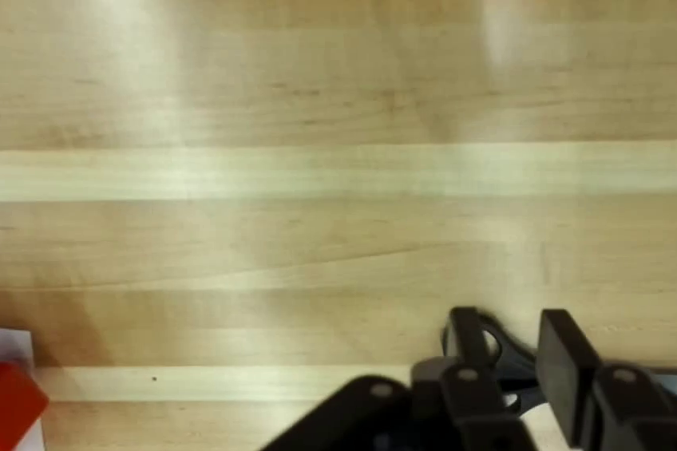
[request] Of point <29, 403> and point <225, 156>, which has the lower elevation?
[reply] point <225, 156>
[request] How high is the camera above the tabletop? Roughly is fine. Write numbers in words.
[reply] two hundred eighty-five millimetres
